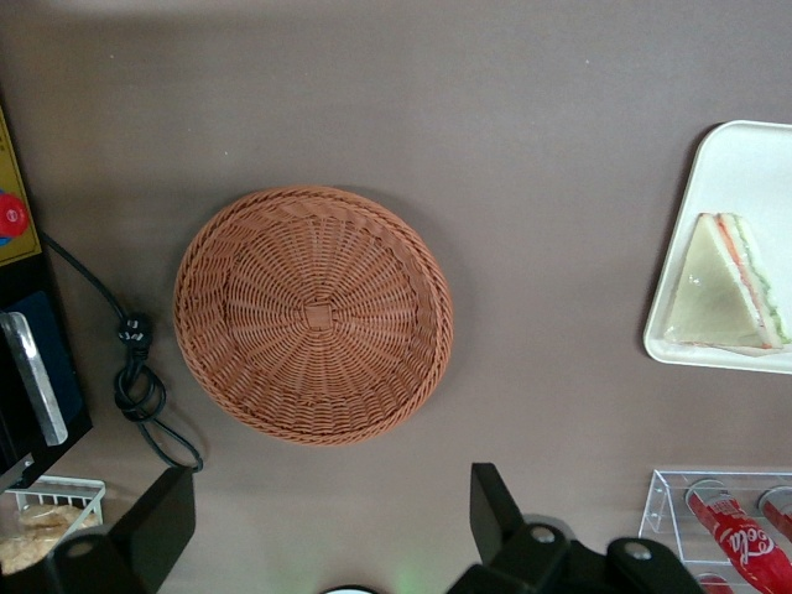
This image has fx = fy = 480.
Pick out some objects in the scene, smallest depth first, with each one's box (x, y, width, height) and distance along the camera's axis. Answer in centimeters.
1. red emergency stop button: [0, 192, 30, 46], 46.8 cm
2. wrapped sandwich: [665, 213, 126, 143], 47.7 cm
3. white tray: [644, 121, 148, 253], 48.9 cm
4. red Coca-Cola bottle: [686, 479, 106, 115], 53.6 cm
5. round wicker basket: [174, 186, 279, 260], 54.0 cm
6. wrapped sandwich: [0, 504, 99, 71], 62.4 cm
7. white plastic basket: [6, 475, 100, 61], 63.7 cm
8. clear plastic bin: [639, 470, 153, 124], 64.4 cm

